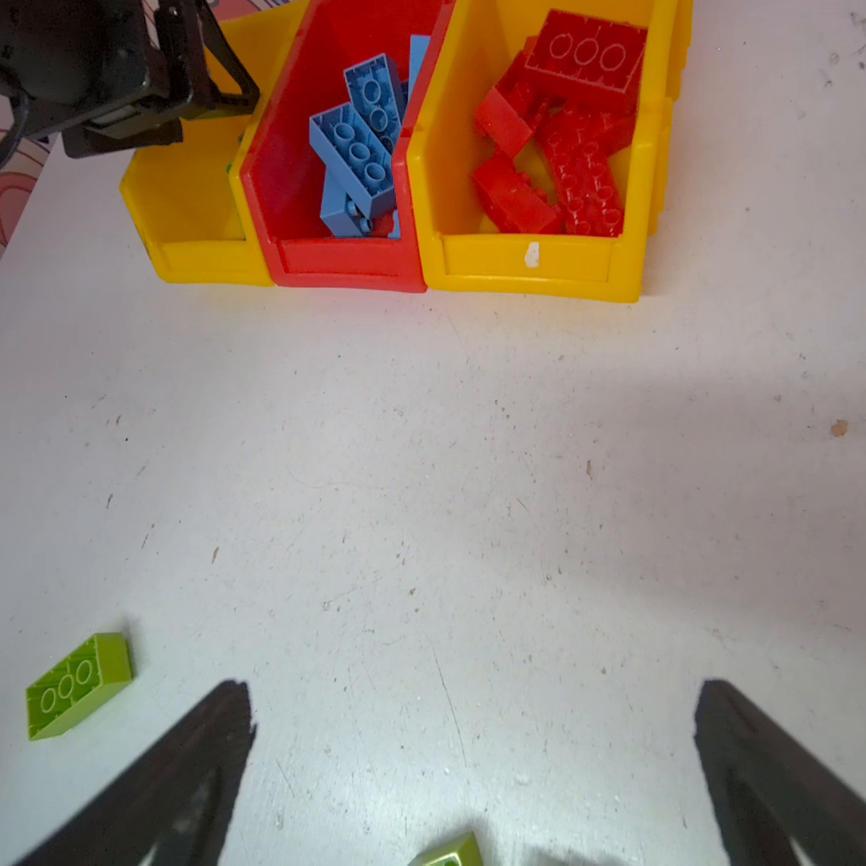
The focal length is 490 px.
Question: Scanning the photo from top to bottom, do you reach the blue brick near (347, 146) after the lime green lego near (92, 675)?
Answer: no

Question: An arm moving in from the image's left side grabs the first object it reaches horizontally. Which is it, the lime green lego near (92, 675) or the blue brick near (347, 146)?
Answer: the lime green lego

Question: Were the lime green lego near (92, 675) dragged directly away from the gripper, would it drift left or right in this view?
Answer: left

